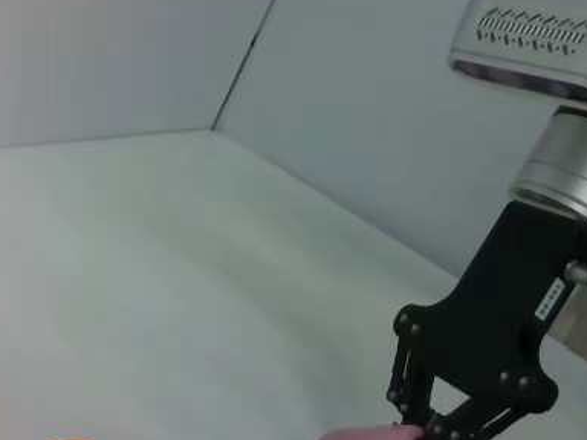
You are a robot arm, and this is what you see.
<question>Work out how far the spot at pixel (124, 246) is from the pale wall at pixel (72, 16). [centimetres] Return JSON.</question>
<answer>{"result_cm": 15.6}</answer>
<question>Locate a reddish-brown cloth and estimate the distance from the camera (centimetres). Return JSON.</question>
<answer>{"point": null, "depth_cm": null}</answer>
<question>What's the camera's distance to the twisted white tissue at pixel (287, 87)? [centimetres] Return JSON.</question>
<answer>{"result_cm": null}</answer>
